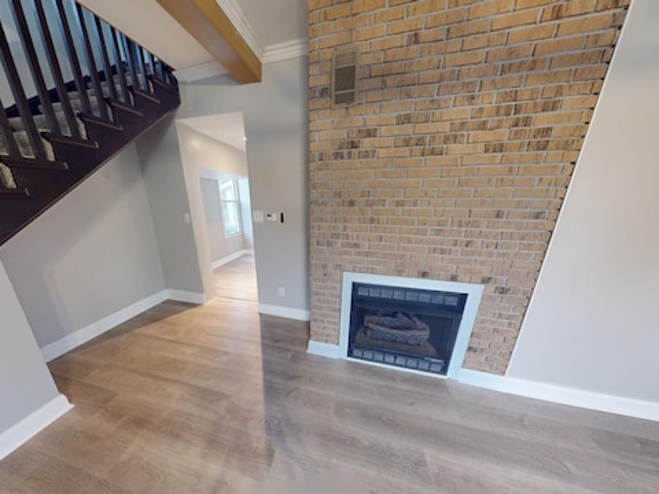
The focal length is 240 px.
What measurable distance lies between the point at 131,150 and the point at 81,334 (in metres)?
1.96

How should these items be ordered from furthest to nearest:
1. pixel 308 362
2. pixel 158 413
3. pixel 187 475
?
pixel 308 362 > pixel 158 413 > pixel 187 475

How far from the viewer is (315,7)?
1541mm

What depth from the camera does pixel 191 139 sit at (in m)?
2.59

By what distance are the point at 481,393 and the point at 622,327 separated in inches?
36.7

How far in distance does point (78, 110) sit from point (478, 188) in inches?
119

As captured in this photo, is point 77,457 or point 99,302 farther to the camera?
point 99,302

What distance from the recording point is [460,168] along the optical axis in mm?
1585

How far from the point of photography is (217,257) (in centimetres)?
450

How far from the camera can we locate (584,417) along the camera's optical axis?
1723mm

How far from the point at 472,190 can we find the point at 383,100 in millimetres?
815

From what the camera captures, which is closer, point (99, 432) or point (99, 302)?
point (99, 432)

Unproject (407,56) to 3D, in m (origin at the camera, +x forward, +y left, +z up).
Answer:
(1.50, -0.45, 1.17)

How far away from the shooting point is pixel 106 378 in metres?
1.71

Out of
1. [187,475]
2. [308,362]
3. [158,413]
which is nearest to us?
[187,475]

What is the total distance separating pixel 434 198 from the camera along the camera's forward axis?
5.46 feet

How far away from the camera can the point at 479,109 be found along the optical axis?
148cm

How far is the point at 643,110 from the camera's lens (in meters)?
1.39

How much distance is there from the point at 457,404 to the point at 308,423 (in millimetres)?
1058

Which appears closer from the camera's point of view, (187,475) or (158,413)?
(187,475)

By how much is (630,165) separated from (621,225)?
1.10 feet

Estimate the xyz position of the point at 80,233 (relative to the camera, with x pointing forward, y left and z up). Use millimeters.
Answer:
(2000, 2384, 126)

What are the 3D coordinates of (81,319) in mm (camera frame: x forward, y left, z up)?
(2048, 2425, -695)
